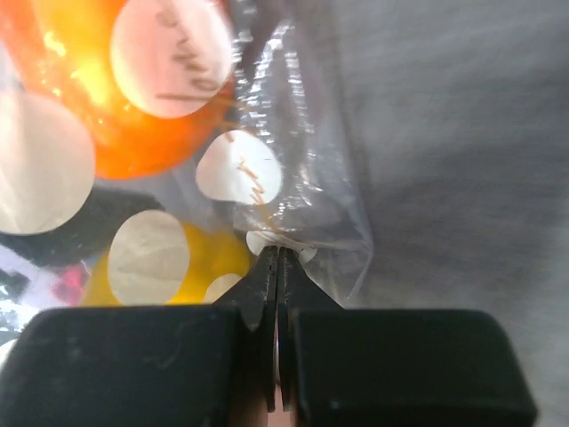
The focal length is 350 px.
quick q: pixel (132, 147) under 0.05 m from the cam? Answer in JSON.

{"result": false}

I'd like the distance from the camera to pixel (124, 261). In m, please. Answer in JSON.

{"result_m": 0.137}

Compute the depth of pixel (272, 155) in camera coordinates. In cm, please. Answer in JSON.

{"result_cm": 12.4}

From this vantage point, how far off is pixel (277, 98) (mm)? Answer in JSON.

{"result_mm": 115}

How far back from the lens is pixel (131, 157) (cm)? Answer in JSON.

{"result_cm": 12.6}

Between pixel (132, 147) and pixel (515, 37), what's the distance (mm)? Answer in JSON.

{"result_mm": 115}

